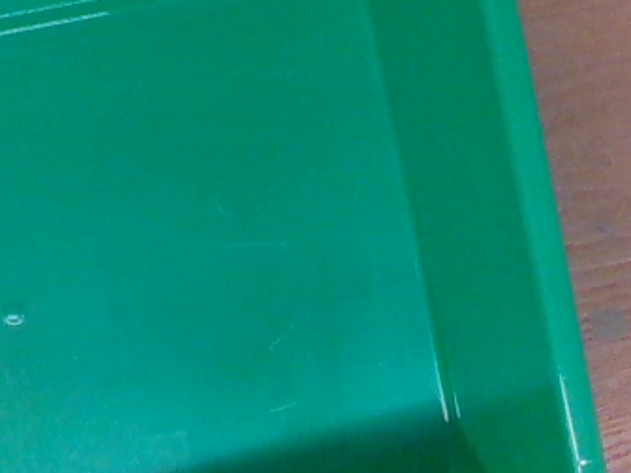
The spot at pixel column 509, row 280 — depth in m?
Relative to the camera, the spot at pixel column 509, row 280 sits at a depth of 0.397 m.

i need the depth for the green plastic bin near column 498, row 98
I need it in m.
In this image, the depth of the green plastic bin near column 498, row 98 is roughly 0.365 m.

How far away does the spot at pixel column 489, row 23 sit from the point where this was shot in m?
Measured from the camera, the spot at pixel column 489, row 23 is 0.359 m away.

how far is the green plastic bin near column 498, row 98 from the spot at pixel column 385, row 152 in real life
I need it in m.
As the crow flies, the spot at pixel column 385, row 152 to the green plastic bin near column 498, row 98 is 0.129 m.

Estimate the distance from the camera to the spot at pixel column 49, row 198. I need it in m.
In this image, the depth of the spot at pixel column 49, row 198 is roughly 0.480 m.

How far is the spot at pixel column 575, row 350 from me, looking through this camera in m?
Judging by eye, the spot at pixel column 575, row 350 is 0.376 m from the camera.

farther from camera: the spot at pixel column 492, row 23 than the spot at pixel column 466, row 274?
no

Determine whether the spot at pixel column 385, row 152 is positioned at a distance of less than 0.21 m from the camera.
no

